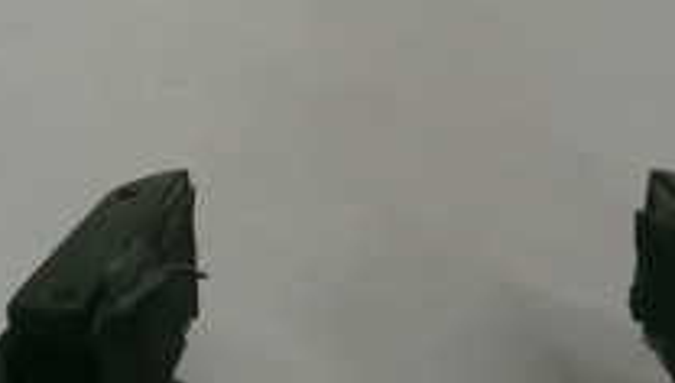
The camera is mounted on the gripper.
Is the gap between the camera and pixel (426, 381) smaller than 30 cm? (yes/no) Yes.
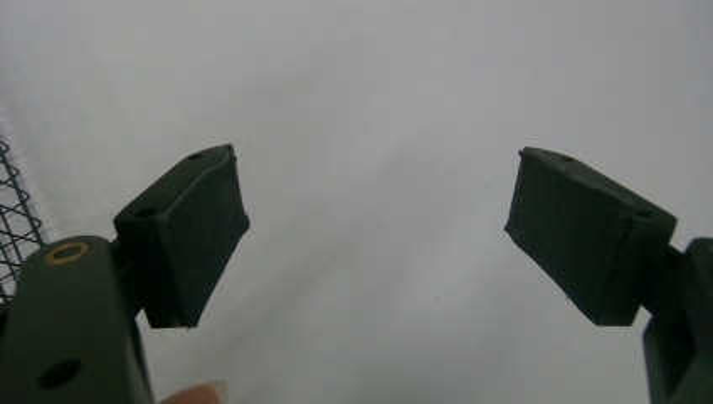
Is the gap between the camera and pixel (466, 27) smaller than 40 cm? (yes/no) Yes.
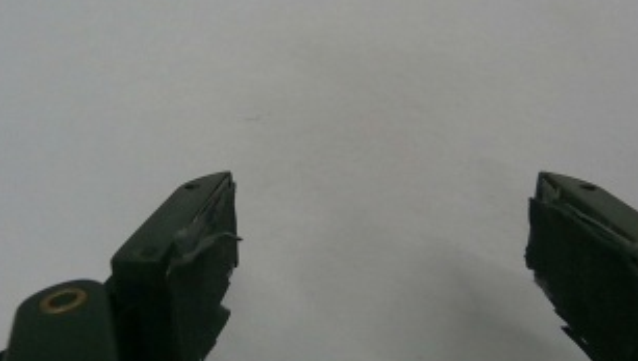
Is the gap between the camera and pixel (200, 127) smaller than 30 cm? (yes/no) Yes.
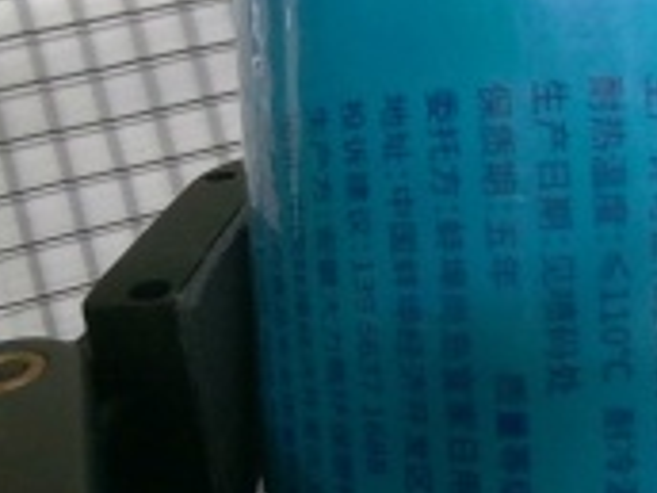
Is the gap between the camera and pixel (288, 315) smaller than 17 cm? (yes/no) Yes.
